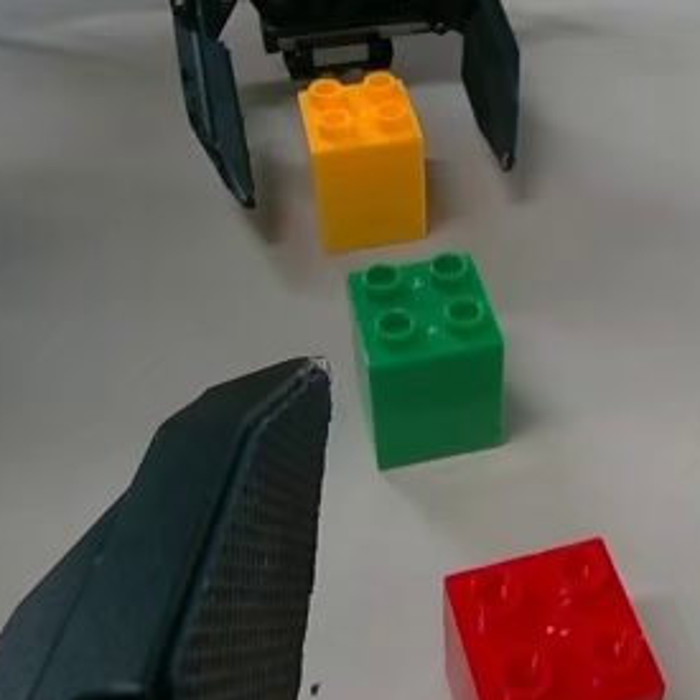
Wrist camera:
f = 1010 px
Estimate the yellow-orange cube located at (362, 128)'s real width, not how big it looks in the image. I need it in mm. 30 millimetres.
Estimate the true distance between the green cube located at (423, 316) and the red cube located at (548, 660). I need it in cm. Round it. 9 centimetres.
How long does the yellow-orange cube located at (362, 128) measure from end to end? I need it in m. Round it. 0.05 metres.
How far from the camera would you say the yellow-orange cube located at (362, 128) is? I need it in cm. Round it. 28 centimetres.
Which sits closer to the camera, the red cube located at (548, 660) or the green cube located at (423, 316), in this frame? The red cube.
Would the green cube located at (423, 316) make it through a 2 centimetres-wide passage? No.
